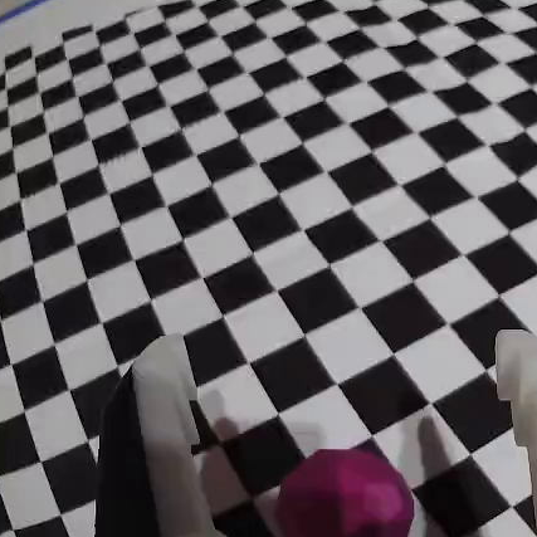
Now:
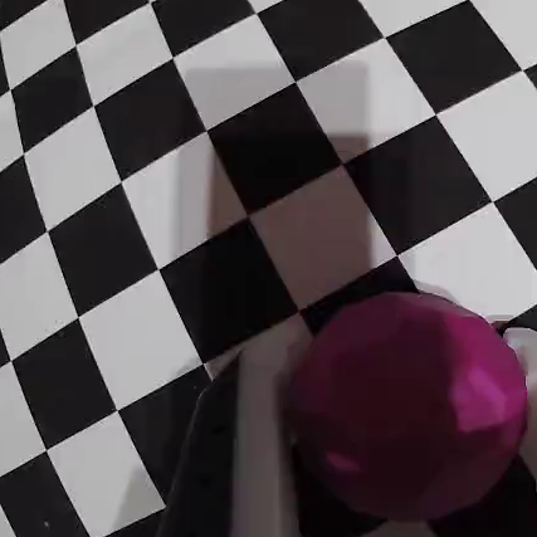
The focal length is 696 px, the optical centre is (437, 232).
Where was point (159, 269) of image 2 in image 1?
[220, 445]
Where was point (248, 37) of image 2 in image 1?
[272, 307]
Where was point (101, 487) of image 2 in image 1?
out of view
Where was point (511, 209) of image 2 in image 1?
[442, 409]
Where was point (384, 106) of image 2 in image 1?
[361, 351]
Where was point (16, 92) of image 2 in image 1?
[107, 326]
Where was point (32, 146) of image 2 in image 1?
[123, 363]
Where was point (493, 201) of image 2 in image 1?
[431, 405]
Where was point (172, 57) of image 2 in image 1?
[222, 316]
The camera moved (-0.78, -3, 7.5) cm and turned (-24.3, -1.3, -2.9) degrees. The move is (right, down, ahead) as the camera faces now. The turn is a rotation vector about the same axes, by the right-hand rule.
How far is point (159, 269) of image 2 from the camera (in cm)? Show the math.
Same point in image 1: (220, 445)
Lens distortion: too large to triangulate
Estimated depth ≈ 12.1 cm
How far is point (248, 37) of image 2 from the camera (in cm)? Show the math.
Same point in image 1: (272, 307)
Lens distortion: too large to triangulate
Estimated depth ≈ 13.6 cm
